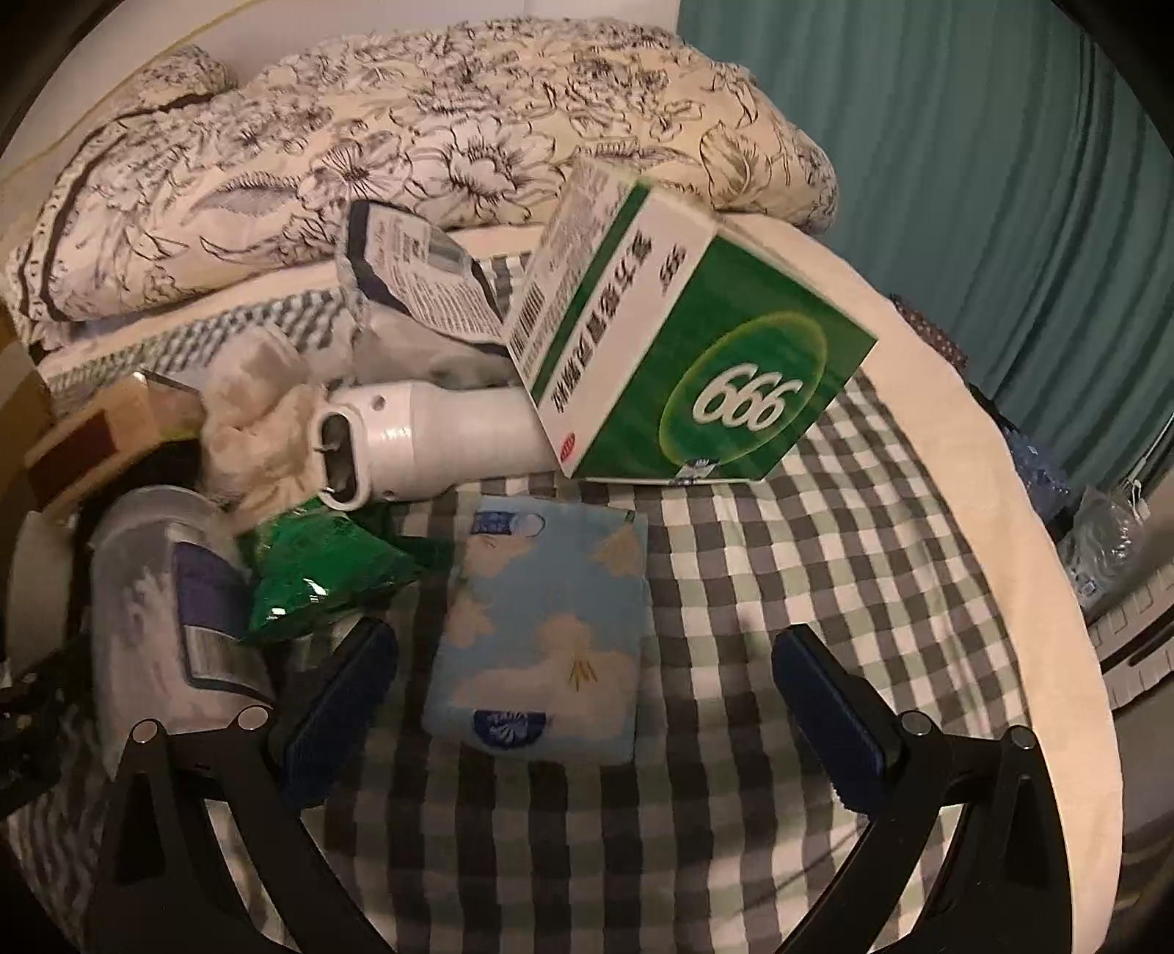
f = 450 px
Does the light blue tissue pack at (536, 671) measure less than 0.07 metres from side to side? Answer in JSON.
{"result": true}

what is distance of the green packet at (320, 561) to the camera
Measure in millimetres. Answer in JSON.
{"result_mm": 114}

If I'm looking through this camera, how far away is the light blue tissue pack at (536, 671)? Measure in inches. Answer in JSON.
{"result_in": 4.2}

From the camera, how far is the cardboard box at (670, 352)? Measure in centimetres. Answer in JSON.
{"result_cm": 10.2}

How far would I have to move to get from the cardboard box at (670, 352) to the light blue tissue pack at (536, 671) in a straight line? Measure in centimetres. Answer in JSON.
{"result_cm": 8.3}

